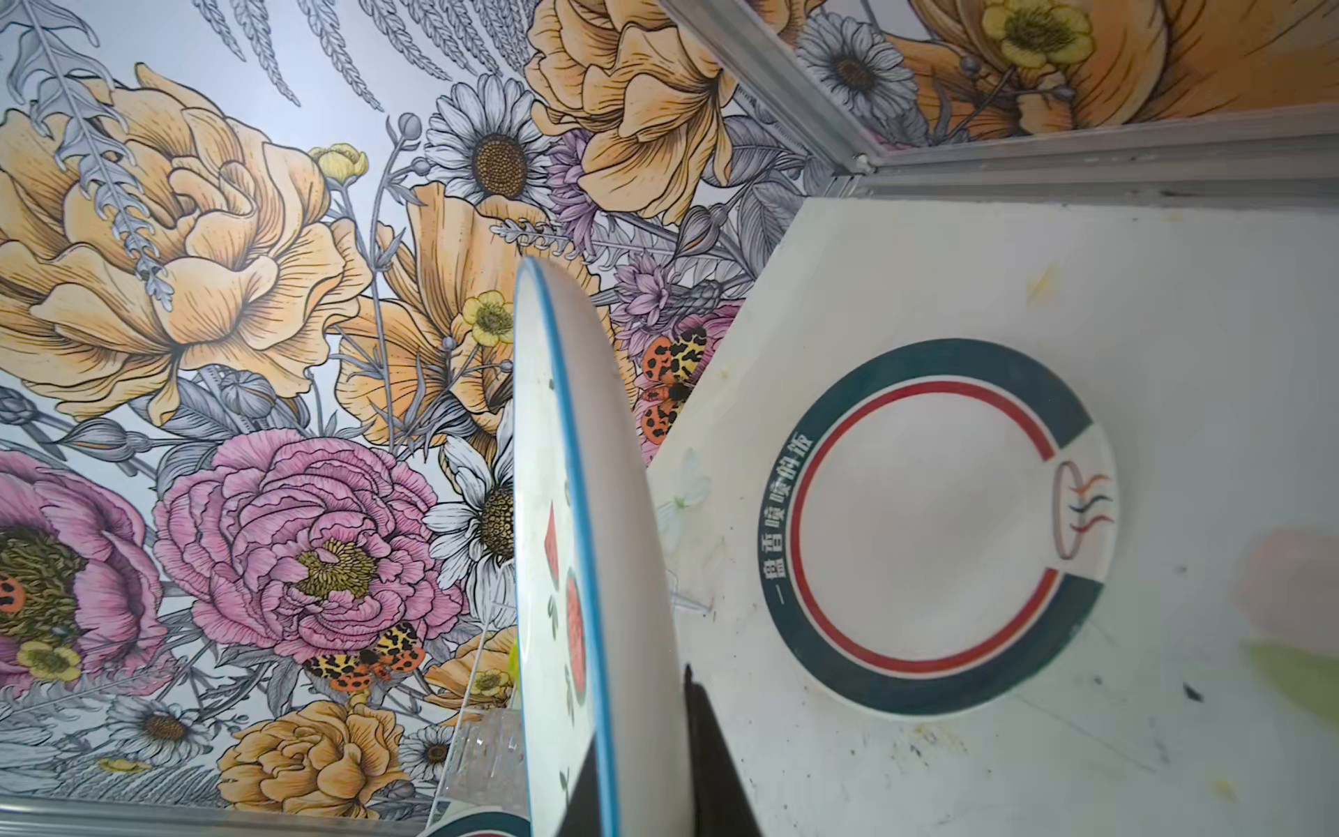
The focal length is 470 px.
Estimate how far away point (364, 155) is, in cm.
44.2
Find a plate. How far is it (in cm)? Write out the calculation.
Position in the image: (936, 515)
Endpoints: (832, 384), (1039, 669)
Span in the image = √((1039 − 832)² + (669 − 384)²) = 352 px
True span ≈ 19.1 cm
Distance from the camera = focal length × true span ÷ span in the image = 470 × 19.1 ÷ 352 = 25.5 cm
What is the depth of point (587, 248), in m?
0.520
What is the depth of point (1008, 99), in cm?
34.6
